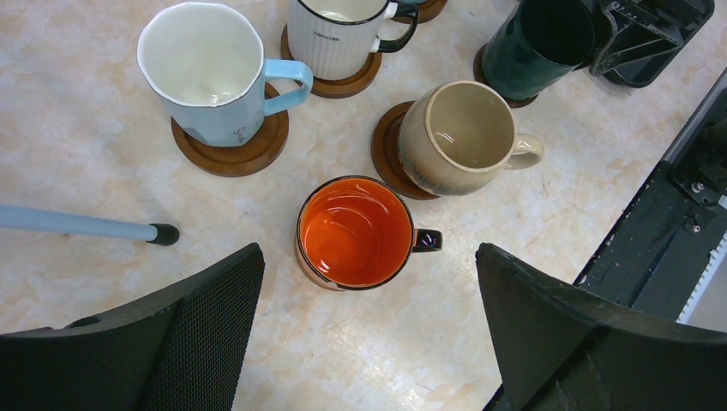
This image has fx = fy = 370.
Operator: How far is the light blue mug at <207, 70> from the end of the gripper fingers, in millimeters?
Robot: 264mm
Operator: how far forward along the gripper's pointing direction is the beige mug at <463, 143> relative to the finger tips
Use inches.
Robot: 8.2in
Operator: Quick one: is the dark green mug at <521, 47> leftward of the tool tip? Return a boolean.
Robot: false
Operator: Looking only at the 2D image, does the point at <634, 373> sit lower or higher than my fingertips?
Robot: lower
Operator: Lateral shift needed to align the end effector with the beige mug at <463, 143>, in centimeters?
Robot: 9.4cm right
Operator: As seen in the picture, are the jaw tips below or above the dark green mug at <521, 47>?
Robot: below
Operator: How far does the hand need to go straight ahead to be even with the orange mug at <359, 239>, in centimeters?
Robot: 12.4cm
